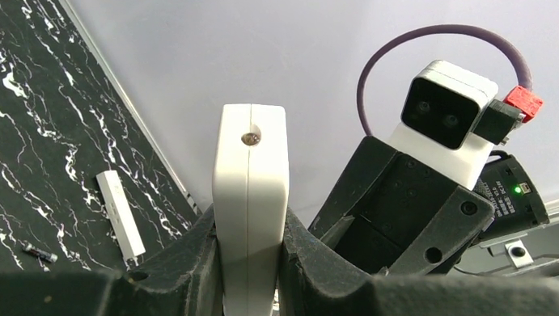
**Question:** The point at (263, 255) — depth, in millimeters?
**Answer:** approximately 105 millimeters

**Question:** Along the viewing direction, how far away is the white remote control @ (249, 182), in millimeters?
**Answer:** approximately 89 millimeters

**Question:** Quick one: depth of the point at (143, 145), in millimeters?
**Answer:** approximately 740 millimeters

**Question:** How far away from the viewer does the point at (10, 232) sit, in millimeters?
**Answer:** approximately 402 millimeters

